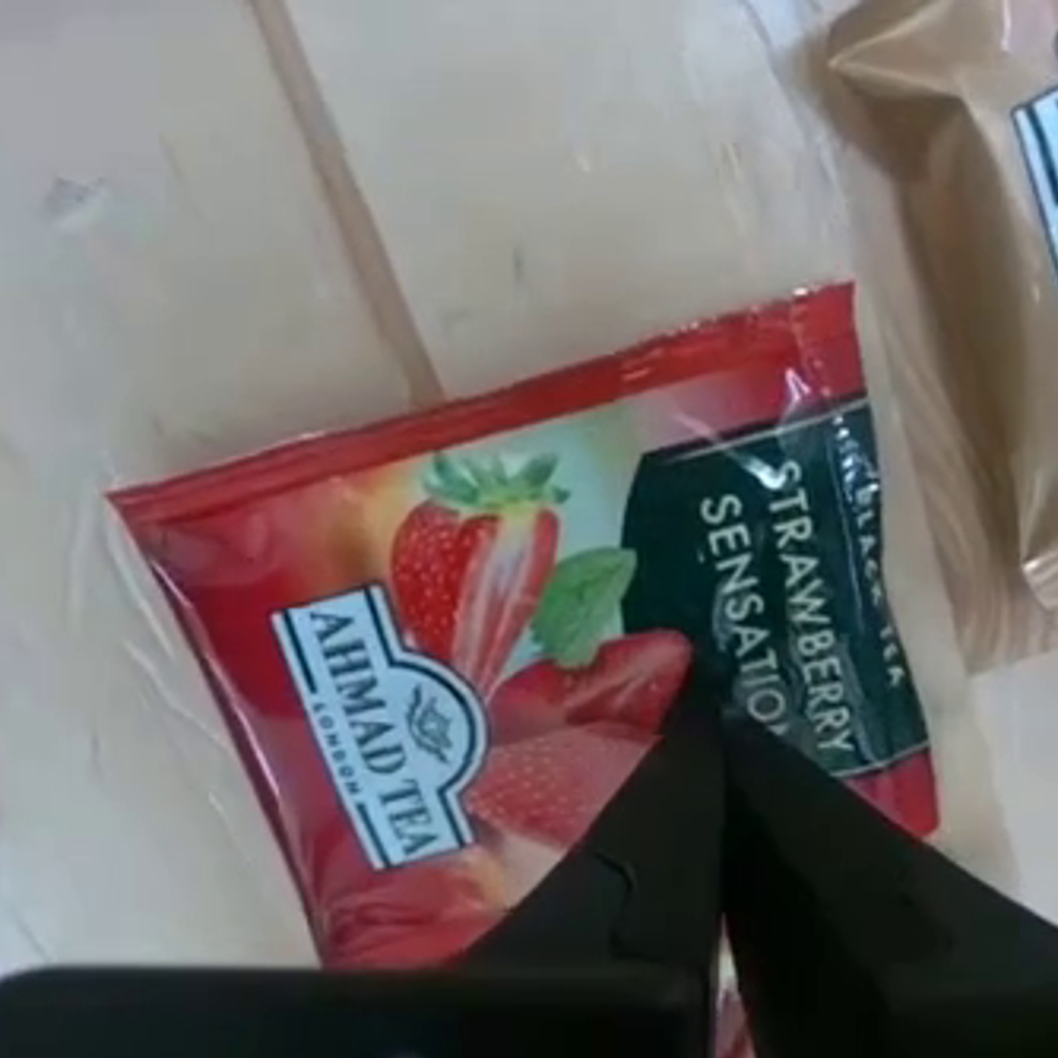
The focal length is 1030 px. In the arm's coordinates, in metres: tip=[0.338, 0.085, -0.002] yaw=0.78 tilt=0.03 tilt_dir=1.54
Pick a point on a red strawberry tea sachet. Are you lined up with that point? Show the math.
Red strawberry tea sachet: pixel (521, 647)
Going straight down, the gripper lands at: (710, 716)
Gap right in the image ≈ -0.021 m
Gap up in the image ≈ 0.012 m
Image right, in the arm's axes = (cos(yaw), sin(yaw)) = (cos(0.78), sin(0.78)) = (0.711, 0.703)
Image up, in the arm's axes = (-sin(yaw), cos(yaw)) = (-0.703, 0.711)
Move = gap right × image right + gap up × image up = -0.021 × (0.711, 0.703) + 0.012 × (-0.703, 0.711) = (-0.023, -0.006) m
New position = tip + move = (0.338, 0.085) + (-0.023, -0.006) = (0.315, 0.079) m
Length of the move = √((-0.023)² + (-0.006)²) = 0.024 m
Lined up (within 0.02 m)? 0.024 ≥ 0.02, so no
